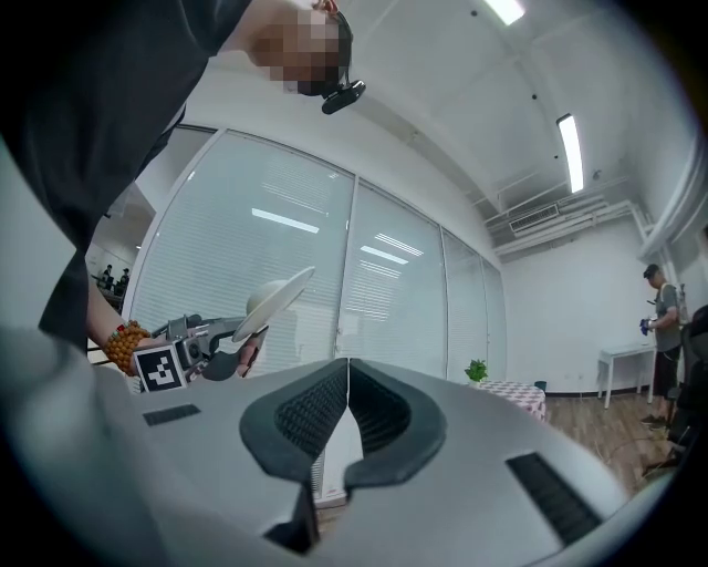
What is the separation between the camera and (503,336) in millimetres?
2258

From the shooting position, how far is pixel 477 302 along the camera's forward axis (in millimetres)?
1857

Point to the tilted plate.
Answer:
[279, 296]

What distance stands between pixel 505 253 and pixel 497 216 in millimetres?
747

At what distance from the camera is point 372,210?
1278mm

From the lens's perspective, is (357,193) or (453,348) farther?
(453,348)

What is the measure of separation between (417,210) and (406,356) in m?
1.35

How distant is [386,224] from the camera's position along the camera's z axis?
132.4cm

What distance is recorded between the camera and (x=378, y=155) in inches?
57.98

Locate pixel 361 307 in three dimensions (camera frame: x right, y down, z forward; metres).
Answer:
(0.055, 0.171, 1.033)

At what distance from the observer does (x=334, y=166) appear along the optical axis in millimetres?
1196

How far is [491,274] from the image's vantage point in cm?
238.4

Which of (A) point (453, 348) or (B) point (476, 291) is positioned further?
(B) point (476, 291)

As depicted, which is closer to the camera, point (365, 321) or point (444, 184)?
point (365, 321)

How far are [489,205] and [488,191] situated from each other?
0.42 metres

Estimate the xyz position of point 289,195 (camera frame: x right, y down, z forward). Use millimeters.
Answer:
(-402, -539, 968)

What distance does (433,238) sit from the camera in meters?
1.62

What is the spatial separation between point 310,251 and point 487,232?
11.440 ft
